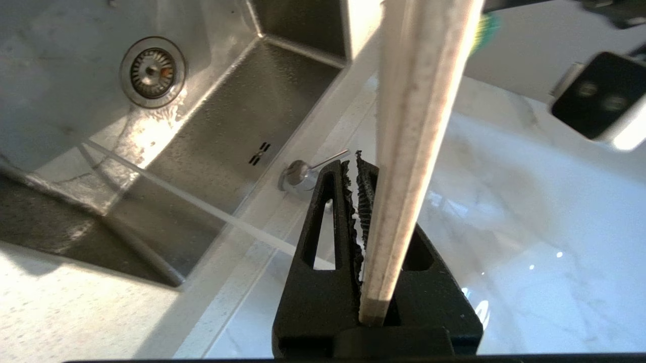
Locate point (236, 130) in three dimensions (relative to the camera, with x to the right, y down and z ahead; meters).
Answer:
(-0.158, -0.096, 0.601)

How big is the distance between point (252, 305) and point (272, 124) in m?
0.325

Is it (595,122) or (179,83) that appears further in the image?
(179,83)

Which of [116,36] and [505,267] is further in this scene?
[505,267]

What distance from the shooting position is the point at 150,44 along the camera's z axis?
1.633 ft

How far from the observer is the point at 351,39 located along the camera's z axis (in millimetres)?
593

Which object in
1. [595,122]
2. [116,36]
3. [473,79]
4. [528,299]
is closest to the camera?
[595,122]

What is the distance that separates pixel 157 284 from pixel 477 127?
63.8 centimetres

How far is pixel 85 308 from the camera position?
33.6cm

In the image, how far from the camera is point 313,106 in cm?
60.9

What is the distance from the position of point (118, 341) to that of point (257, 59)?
537 millimetres

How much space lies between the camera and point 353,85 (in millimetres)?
683

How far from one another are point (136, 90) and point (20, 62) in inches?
5.83

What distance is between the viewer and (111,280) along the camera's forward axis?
0.353m

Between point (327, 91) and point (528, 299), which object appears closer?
point (528, 299)

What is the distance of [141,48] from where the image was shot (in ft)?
1.601

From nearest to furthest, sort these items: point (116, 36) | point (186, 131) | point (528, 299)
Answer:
point (116, 36) → point (528, 299) → point (186, 131)

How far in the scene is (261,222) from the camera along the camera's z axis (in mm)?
583

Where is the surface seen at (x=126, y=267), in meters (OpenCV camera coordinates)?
(-0.247, 0.107, 0.409)

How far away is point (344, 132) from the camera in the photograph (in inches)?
27.09

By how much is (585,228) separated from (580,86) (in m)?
0.508

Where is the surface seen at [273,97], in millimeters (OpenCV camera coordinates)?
(-94, -164, 625)

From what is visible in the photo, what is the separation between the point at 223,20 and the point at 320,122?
0.256 meters
